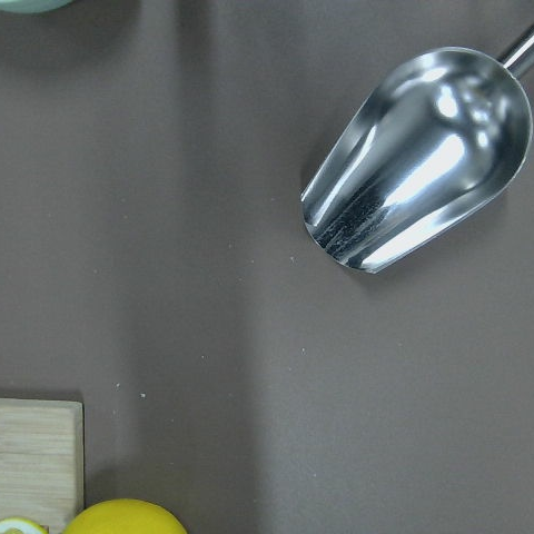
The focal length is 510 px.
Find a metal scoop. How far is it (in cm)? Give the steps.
Pixel: (415, 155)
Opposite edges: (402, 64), (511, 179)
Size in pixels = √((511 - 402)² + (179 - 64)²) = 158 px
Physical size ≈ 9.4 cm
Distance = focal length × physical size / size in pixels = 510 × 9.4 / 158 = 30.3 cm
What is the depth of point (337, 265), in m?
0.352
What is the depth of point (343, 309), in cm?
35.2
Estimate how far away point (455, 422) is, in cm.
34.6
